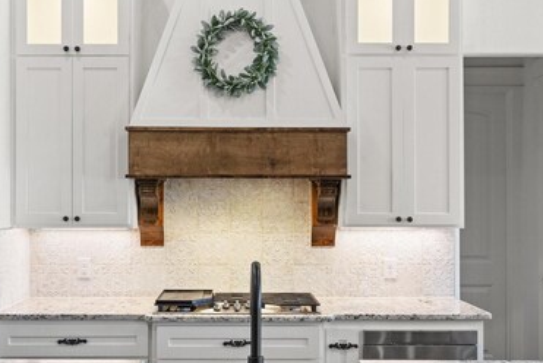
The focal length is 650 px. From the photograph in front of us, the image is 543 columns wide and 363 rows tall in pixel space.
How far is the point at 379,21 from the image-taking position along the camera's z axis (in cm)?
379

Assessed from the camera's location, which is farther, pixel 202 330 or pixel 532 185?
pixel 532 185

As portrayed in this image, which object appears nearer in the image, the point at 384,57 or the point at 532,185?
the point at 384,57

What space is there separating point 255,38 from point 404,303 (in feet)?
5.67

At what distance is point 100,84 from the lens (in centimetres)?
363

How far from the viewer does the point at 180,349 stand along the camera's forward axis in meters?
3.33

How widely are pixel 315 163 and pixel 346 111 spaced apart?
36 centimetres

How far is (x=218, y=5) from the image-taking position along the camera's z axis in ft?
12.0

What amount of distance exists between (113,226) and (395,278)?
173 cm

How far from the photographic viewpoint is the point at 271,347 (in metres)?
3.35

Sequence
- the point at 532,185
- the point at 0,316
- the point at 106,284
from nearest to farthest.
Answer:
the point at 0,316 → the point at 106,284 → the point at 532,185

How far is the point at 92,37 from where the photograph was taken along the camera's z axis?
3706 mm

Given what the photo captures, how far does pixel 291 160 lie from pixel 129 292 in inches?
51.8

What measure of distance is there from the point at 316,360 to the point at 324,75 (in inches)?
60.7

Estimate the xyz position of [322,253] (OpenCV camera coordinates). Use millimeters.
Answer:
(312, 446, 3999)

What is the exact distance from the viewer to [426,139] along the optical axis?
12.2 ft

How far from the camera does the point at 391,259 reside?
4.00 meters

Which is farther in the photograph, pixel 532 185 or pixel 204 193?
pixel 532 185

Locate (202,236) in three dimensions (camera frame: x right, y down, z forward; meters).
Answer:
(-0.42, 0.34, 3.96)

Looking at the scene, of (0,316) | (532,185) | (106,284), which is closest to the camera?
(0,316)

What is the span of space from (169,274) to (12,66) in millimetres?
1510

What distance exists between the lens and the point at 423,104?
146 inches

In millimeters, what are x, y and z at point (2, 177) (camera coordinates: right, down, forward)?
(-1477, -21, 3494)
